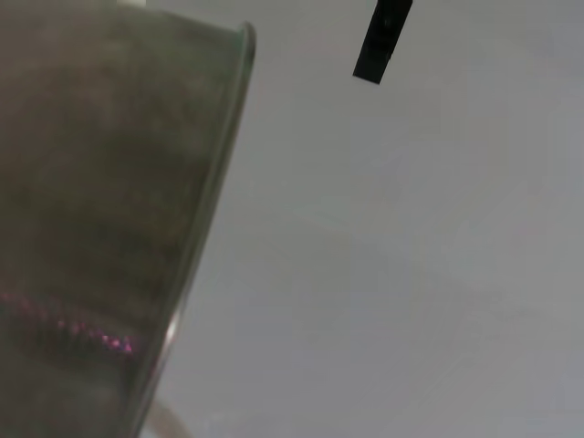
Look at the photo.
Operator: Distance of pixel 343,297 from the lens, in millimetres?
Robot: about 536 millimetres
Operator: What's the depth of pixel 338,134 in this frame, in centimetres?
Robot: about 54.7 centimetres
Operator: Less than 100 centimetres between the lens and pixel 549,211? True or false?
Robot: true
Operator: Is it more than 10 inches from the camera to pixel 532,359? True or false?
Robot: true
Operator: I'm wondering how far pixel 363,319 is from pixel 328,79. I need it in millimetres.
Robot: about 238 millimetres
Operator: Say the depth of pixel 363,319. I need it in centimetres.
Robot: about 53.7 centimetres
